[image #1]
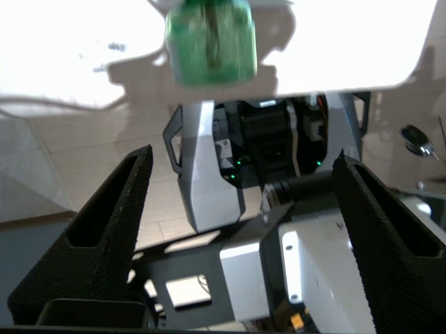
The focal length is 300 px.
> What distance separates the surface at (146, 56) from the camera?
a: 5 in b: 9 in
b
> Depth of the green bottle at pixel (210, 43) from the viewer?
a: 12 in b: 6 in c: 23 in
b
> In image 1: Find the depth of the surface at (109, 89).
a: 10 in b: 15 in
a
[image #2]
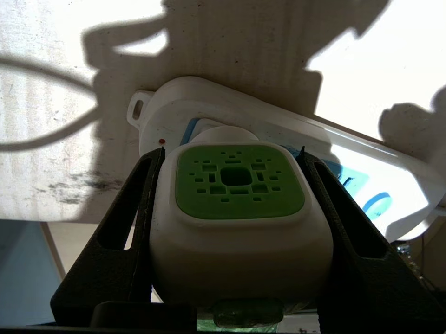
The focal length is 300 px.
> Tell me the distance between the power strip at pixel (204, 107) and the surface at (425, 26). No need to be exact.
5 in
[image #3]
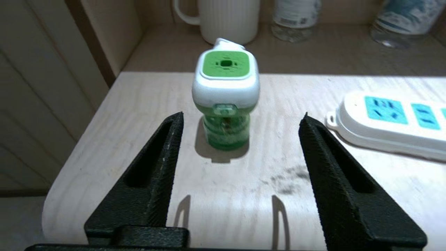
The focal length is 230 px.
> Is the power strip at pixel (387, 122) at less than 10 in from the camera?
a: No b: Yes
b
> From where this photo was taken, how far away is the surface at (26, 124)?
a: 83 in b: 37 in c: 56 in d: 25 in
d
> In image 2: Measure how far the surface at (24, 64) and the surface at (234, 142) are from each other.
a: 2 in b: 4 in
b
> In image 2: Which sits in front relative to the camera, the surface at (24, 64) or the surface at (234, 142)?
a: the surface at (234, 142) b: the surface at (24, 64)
a
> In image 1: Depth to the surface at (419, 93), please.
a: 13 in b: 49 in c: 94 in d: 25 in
b
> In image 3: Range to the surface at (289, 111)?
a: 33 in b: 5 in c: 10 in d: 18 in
c
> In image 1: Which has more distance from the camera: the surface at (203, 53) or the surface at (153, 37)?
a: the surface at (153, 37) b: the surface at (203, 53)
a
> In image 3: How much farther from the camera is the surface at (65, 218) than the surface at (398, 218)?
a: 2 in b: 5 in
b
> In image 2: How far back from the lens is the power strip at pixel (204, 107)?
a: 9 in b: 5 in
b
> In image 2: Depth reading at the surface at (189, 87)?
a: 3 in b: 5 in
b
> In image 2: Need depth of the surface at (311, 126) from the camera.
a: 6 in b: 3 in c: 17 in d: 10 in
a
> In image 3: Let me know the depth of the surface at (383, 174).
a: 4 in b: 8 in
b
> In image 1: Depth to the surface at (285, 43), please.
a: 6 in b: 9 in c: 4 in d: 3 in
b
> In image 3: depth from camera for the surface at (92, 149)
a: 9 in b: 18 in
a
